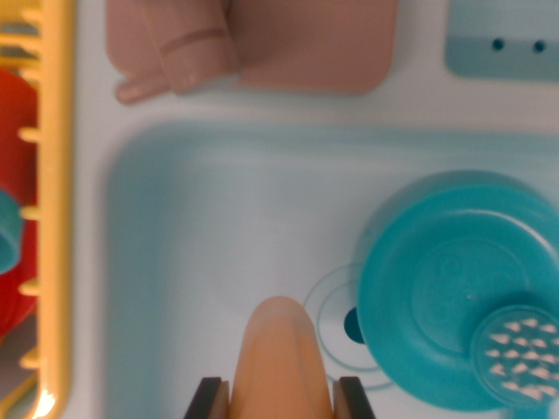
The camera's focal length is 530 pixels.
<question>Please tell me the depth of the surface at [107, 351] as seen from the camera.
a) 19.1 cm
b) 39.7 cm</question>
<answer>a</answer>
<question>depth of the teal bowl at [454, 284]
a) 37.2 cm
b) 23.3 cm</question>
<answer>b</answer>
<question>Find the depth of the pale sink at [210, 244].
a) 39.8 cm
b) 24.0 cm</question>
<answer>b</answer>
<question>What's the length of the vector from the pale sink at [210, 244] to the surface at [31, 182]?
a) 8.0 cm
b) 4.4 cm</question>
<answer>a</answer>
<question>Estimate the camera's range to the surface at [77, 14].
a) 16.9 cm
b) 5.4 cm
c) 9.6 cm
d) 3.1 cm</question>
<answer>a</answer>
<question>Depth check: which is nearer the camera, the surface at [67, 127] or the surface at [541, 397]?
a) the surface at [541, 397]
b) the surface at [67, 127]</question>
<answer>b</answer>
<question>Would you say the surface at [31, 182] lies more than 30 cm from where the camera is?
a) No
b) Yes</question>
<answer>a</answer>
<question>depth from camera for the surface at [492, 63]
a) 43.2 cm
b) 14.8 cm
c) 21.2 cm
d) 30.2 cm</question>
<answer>c</answer>
